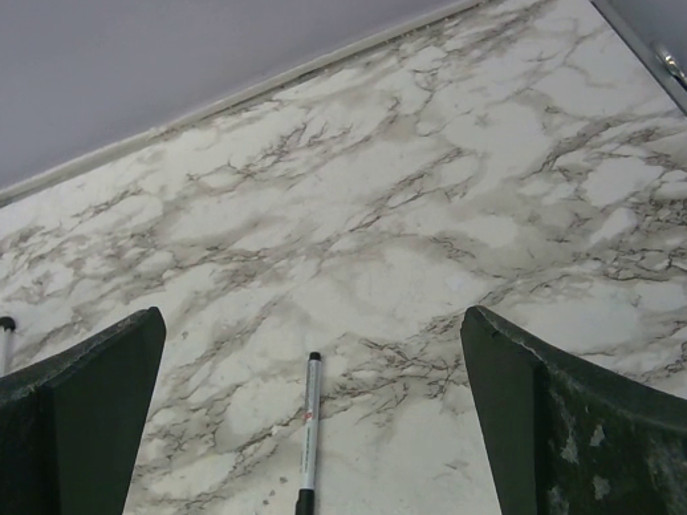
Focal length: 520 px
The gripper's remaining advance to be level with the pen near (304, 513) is 1 centimeter.
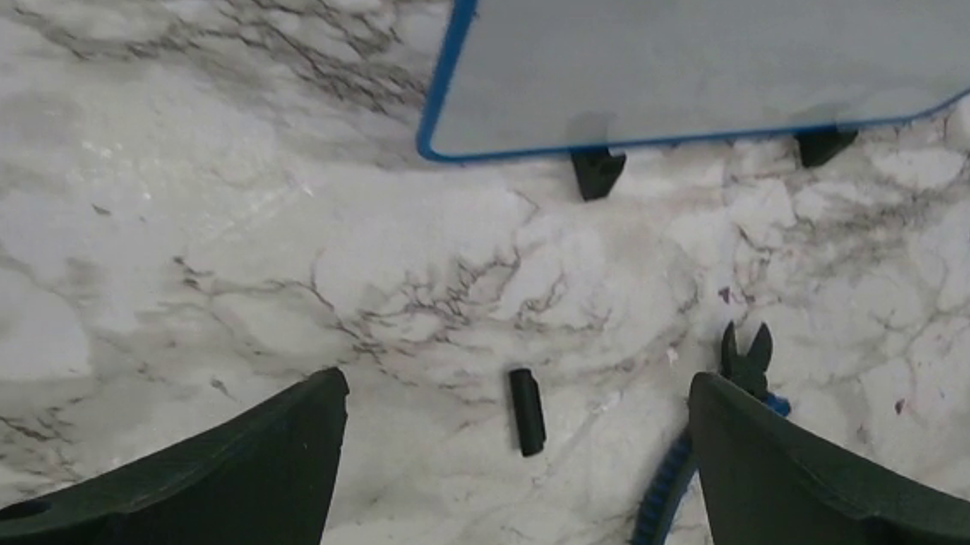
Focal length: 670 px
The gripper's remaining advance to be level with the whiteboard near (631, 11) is 12 centimeters.
